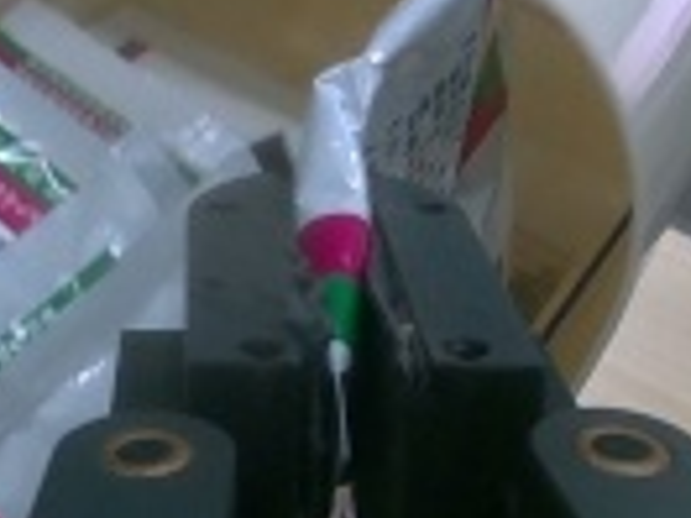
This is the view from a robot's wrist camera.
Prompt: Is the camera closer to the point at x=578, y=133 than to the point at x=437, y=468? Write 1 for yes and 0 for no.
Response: 0

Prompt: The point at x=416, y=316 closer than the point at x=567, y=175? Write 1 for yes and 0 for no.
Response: 1

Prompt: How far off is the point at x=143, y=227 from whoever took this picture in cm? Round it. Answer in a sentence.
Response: The estimated depth of the point at x=143, y=227 from the camera is 16 cm.

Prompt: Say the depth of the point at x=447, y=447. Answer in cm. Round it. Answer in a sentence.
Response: In this image, the depth of the point at x=447, y=447 is roughly 8 cm.

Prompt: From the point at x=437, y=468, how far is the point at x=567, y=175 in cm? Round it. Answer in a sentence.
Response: A string stretched from the point at x=437, y=468 to the point at x=567, y=175 would measure 10 cm.

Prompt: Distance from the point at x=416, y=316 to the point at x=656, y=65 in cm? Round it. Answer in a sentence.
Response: Between the point at x=656, y=65 and the point at x=416, y=316, the distance is 10 cm.

